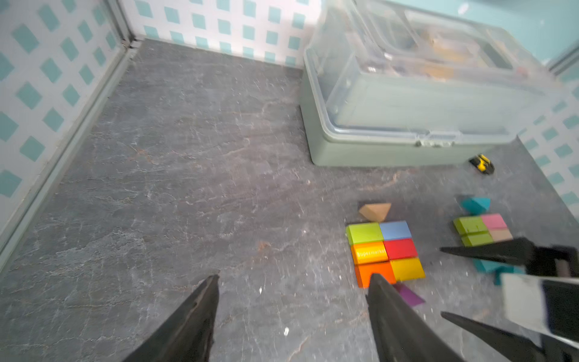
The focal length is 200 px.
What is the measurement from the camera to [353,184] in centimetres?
41.6

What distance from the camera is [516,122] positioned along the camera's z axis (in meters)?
0.390

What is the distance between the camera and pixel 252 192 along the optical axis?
0.360 m

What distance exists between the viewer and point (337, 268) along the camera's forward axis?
33.1cm

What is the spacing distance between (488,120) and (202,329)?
514mm

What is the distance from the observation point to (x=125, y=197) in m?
0.313

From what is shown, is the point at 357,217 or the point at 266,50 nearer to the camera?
the point at 357,217

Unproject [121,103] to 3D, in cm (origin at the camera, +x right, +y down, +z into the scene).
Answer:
(-32.9, -12.9, 38.9)

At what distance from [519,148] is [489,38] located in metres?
0.443

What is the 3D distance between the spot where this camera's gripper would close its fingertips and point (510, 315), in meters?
0.193

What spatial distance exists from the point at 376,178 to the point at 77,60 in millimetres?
652

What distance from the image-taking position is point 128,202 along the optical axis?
309mm

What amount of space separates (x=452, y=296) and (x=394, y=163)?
24.4cm

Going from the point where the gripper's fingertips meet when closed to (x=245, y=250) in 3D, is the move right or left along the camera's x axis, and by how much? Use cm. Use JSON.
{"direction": "left", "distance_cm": 7.3}

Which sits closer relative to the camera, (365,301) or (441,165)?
(365,301)

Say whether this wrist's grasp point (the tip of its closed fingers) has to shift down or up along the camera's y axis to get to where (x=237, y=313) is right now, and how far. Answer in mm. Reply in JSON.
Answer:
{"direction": "down", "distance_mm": 125}

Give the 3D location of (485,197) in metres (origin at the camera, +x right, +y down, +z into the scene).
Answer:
(0.465, 0.049, 0.484)

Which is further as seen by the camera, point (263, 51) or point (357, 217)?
point (263, 51)

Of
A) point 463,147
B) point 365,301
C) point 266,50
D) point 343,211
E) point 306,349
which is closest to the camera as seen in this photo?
point 306,349

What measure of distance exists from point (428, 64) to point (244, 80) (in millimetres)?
382

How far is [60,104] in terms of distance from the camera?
37.6cm

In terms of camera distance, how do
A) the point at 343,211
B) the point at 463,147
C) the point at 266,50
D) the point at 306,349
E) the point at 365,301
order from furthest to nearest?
the point at 266,50 → the point at 463,147 → the point at 343,211 → the point at 365,301 → the point at 306,349

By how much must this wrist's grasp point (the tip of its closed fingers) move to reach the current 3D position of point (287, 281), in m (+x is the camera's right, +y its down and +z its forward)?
(-0.007, 0.100, 0.210)

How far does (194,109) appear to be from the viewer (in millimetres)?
420

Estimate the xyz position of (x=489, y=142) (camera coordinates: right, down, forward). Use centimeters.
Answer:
(39.5, -6.1, 40.3)

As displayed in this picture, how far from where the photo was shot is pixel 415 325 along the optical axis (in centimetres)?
6.6

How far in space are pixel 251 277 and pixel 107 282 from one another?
18.3 cm
